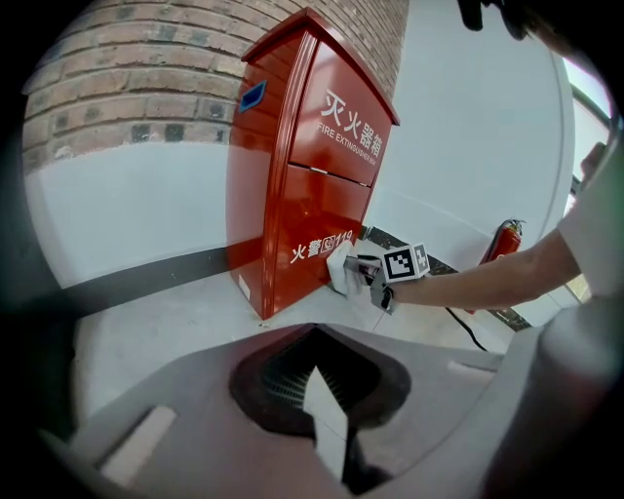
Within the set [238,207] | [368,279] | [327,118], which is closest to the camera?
[327,118]

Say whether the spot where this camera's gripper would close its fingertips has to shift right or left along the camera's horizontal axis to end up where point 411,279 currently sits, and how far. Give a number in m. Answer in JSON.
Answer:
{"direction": "right", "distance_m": 0.180}

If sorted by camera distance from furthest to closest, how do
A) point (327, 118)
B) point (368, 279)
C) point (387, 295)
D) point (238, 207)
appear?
point (368, 279)
point (387, 295)
point (238, 207)
point (327, 118)

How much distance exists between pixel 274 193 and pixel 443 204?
0.890 metres

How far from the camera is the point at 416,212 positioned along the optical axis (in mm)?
726

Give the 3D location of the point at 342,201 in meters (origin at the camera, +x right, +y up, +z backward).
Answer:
(0.062, 0.108, -0.300)

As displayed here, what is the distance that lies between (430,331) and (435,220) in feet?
1.974

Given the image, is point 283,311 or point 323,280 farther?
point 323,280

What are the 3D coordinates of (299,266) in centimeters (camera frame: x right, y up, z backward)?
(-2.8, -2.9, -29.2)

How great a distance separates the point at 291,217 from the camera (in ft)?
0.712

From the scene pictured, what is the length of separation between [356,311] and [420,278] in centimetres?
19.7

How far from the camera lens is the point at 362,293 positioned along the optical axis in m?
0.447

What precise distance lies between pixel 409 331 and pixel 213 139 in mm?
731

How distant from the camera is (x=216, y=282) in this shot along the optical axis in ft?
1.183

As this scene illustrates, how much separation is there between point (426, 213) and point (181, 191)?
1.030 metres

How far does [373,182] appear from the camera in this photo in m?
0.368

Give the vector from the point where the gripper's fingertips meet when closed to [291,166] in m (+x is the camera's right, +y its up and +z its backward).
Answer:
(-0.037, 0.164, -0.062)

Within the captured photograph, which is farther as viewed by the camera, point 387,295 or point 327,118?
point 387,295

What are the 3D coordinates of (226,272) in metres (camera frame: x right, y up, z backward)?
(-0.259, -0.061, -0.399)

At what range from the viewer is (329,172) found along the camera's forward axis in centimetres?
22.8

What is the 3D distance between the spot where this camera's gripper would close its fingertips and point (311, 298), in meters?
0.287

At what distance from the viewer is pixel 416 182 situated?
2.266ft

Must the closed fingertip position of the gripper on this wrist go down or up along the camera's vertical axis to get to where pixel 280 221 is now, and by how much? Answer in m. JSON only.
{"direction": "up", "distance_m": 0.097}

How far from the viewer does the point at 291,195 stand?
0.197 m

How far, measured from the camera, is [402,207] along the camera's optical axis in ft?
2.545

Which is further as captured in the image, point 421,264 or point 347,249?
point 347,249

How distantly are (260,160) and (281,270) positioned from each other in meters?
0.177
